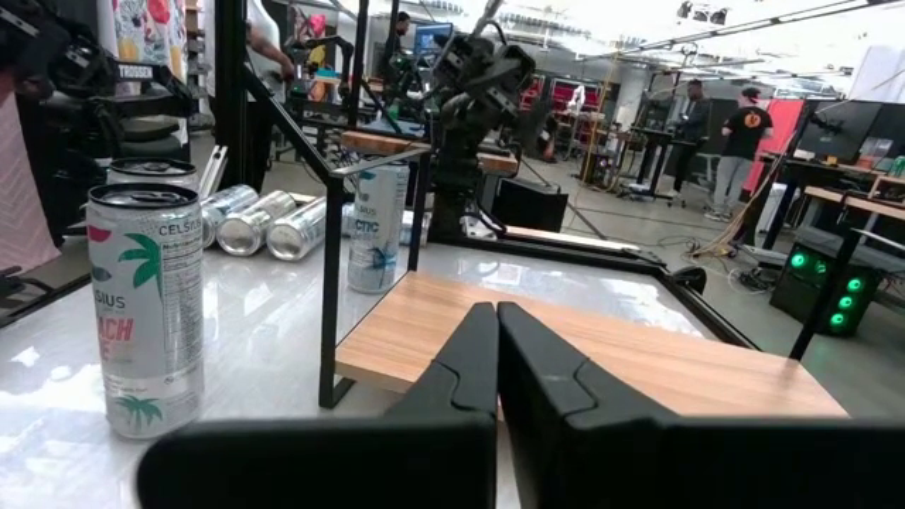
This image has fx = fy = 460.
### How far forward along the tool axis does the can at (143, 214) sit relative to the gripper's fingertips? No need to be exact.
14 cm

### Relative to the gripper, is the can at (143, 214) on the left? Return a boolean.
True

